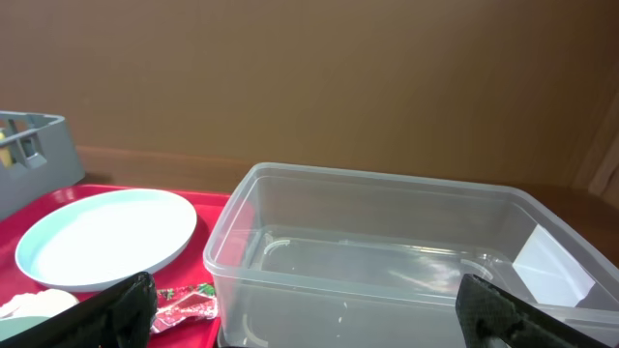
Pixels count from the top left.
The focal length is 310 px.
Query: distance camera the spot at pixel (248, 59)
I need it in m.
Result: Approximately 0.556 meters.
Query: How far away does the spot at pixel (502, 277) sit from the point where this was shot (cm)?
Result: Estimated at 35.5 centimeters.
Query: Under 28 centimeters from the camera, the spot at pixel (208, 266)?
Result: yes
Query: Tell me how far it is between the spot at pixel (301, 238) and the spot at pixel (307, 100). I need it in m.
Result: Just about 0.283 meters.
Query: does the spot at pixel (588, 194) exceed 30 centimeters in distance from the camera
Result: yes
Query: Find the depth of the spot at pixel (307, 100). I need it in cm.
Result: Around 58.2 centimeters.
